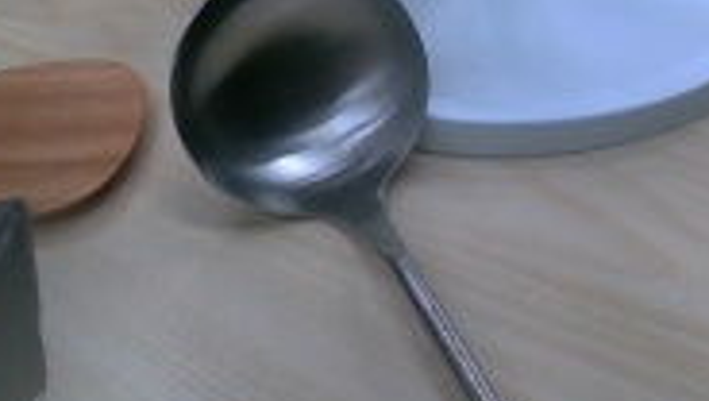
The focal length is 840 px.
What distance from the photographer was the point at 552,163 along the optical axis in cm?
24.1

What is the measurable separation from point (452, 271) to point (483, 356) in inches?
1.04

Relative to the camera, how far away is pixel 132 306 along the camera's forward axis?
0.217 m

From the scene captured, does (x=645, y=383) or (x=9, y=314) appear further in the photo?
(x=645, y=383)

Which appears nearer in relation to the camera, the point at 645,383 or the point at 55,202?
the point at 645,383

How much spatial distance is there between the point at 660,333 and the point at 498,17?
0.121 metres

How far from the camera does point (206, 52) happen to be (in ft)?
0.720

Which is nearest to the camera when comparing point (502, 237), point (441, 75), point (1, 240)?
point (1, 240)

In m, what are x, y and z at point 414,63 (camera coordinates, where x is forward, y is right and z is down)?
(0.229, 0.016, -0.037)

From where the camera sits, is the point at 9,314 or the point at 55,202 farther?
the point at 55,202

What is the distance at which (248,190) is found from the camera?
224 millimetres

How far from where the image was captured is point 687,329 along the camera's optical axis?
199 millimetres

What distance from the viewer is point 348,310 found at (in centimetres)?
21.1

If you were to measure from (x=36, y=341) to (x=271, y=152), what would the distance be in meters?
0.134

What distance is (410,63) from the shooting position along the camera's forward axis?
0.751 ft

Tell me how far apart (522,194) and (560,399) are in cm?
6.4

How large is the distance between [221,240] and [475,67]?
9.4 centimetres

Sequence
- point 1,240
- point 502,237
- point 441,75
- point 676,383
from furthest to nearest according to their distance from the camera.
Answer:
point 441,75, point 502,237, point 676,383, point 1,240

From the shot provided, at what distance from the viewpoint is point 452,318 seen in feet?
0.678

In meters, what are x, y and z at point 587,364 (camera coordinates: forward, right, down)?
(0.194, 0.053, 0.037)

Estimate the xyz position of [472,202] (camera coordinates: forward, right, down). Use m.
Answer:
(0.232, 0.032, 0.000)

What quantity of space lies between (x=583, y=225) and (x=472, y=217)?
0.096ft

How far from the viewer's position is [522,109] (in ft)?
0.787
